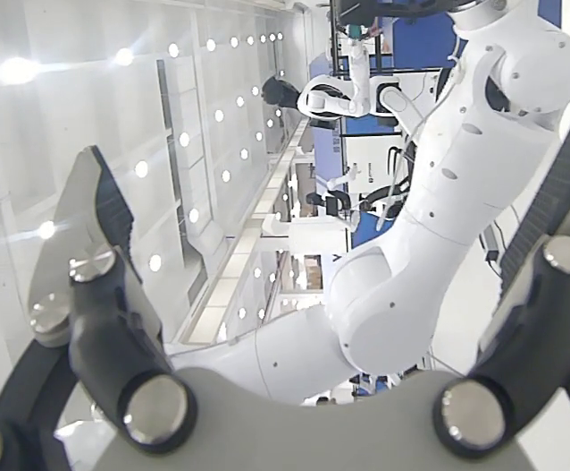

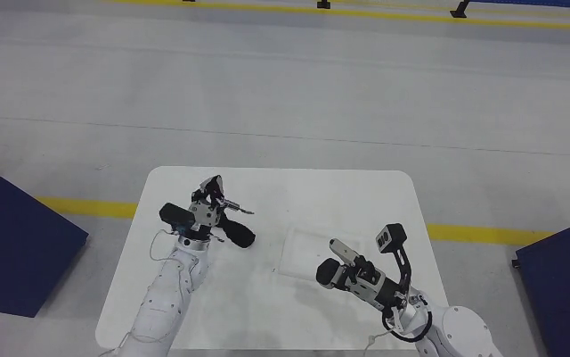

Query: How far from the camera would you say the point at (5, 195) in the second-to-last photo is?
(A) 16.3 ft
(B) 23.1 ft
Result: A
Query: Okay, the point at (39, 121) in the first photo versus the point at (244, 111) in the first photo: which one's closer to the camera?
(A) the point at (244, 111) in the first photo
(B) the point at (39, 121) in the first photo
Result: B
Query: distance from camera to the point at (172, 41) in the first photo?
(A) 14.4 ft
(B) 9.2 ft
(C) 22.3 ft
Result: C
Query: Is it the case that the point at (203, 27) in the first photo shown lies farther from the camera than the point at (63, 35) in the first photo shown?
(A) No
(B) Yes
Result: B
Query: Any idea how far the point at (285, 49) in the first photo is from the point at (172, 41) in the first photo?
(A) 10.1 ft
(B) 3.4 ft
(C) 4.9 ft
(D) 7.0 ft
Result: D
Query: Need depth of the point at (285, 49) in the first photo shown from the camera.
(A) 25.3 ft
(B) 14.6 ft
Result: A
